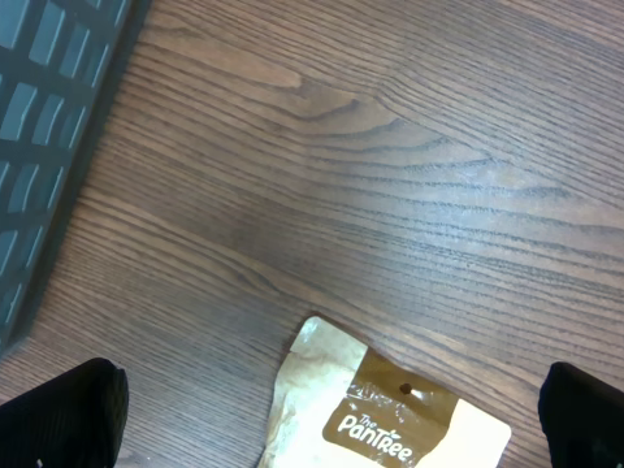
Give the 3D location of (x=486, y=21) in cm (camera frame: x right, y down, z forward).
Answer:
(10.9, -13.3, 25.9)

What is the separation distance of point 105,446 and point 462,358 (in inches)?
9.16

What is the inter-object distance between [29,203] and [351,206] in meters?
0.181

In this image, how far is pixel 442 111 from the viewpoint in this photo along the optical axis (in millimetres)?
265

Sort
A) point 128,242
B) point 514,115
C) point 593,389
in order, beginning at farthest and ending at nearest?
point 128,242 → point 514,115 → point 593,389

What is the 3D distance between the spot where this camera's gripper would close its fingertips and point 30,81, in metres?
0.185

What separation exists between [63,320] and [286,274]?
0.158 meters

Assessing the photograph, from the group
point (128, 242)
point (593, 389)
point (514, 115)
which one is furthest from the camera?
point (128, 242)

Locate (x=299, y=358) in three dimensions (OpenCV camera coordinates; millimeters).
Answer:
(-8, 78, 265)

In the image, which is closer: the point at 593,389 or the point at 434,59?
the point at 593,389

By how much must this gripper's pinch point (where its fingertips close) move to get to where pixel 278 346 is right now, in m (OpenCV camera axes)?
(-0.024, 0.041, 0.187)

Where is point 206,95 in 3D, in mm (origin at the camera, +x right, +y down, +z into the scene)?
(-68, -89, 273)

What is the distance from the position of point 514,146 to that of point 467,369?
0.148 m

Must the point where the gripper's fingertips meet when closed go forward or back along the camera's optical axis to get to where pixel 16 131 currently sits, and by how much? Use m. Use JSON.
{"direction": "forward", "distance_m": 0.096}

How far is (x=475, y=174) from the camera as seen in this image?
26.6 centimetres

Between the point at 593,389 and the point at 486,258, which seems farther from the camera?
the point at 486,258

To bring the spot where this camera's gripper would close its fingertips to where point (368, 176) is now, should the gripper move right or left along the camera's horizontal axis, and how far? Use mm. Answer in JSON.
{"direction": "right", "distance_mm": 34}

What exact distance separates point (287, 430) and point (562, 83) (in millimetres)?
275

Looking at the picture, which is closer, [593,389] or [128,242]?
[593,389]

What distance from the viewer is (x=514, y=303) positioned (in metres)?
0.270

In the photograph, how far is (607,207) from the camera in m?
0.262

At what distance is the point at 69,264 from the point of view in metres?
0.287

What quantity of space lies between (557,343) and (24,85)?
1.073 ft

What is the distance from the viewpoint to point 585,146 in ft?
0.854

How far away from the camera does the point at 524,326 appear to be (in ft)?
0.887

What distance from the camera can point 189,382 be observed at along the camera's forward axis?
28.8cm

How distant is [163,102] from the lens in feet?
0.902
